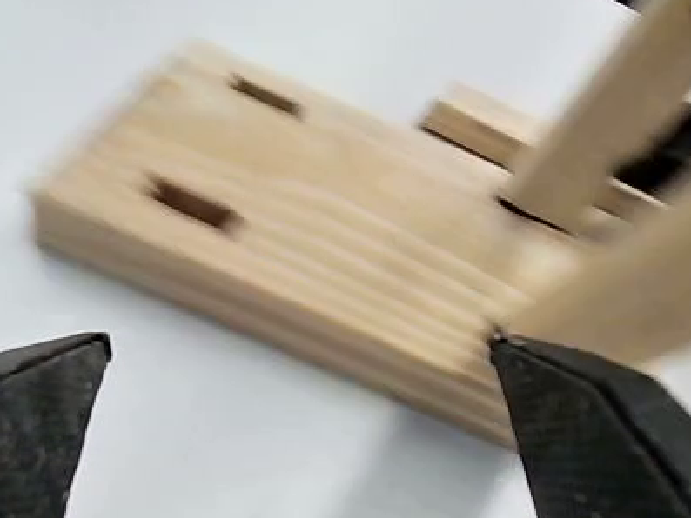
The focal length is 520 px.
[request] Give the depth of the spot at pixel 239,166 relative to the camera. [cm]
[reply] 21.8 cm
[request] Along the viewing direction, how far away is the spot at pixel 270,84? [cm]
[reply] 26.7 cm
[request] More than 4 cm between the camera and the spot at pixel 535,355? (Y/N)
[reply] Y
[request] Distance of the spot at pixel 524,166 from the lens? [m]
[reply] 0.253 m
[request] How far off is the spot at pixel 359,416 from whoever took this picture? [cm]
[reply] 18.8 cm
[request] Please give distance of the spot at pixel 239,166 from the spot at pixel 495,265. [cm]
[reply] 11.5 cm
